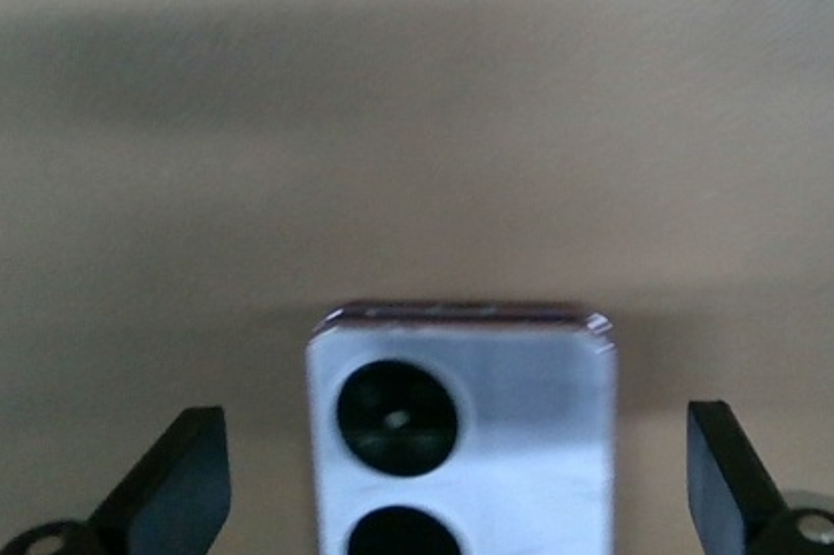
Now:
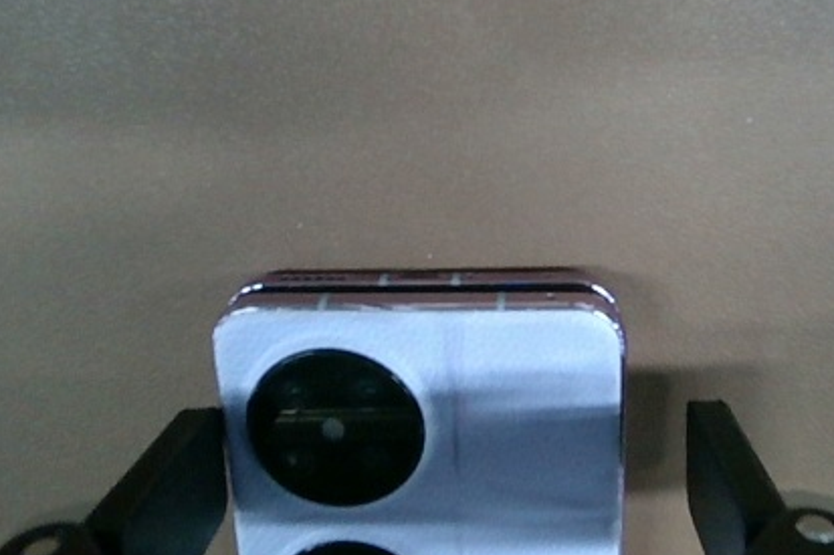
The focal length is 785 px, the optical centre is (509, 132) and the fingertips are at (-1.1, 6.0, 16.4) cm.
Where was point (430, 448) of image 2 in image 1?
[465, 436]
